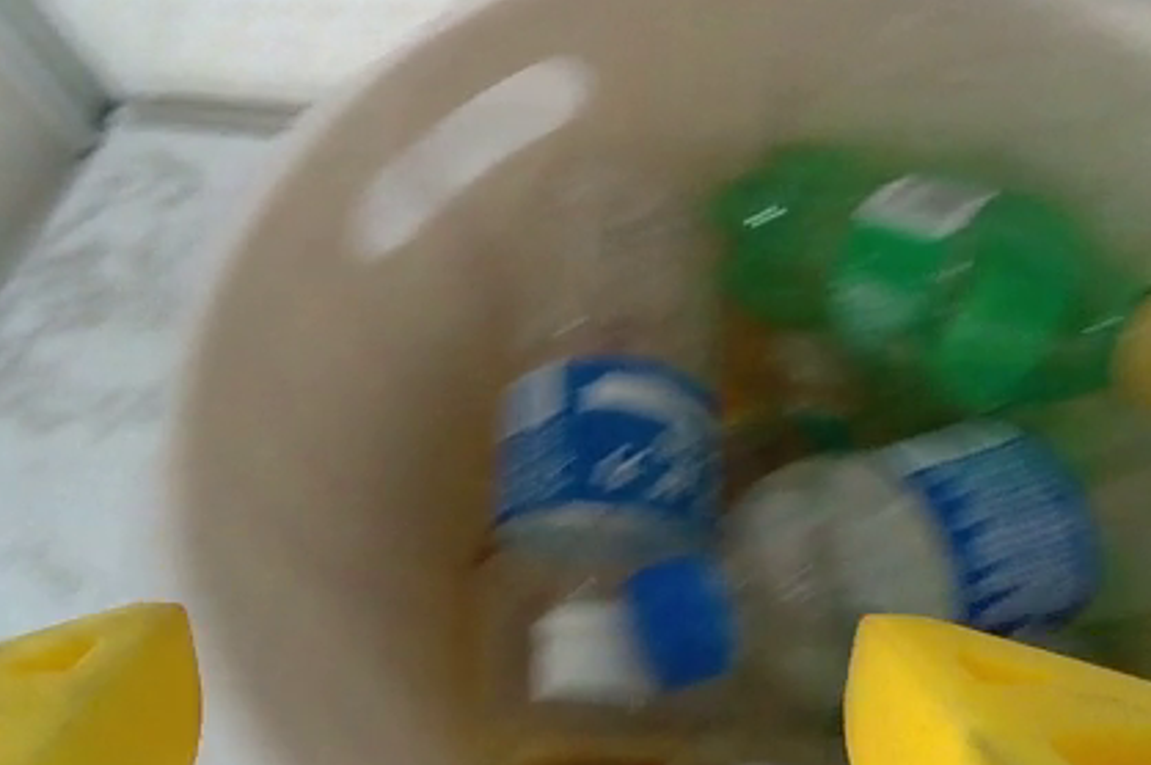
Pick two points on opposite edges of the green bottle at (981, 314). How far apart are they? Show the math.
Actual size: about 6.0 cm
Opposite edges: (955, 408), (1015, 193)
Size in the image = sqrt((1015 - 955)^2 + (408 - 193)^2) = 223 px
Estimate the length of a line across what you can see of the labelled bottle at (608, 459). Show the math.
Actual size: about 18.9 cm
Opposite edges: (577, 764), (637, 175)
Size in the image = sqrt((637 - 577)^2 + (764 - 175)^2) = 592 px
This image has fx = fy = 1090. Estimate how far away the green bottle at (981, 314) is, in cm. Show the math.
Distance = focal length * actual size / size in the image = 1090 * 6.0 / 223 = 29.3 cm
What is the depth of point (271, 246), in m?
0.302
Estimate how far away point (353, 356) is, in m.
0.336
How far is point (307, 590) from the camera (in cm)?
29.5
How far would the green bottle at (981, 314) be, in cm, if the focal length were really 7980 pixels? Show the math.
Distance = focal length * actual size / size in the image = 7980 * 6.0 / 223 = 214.7 cm
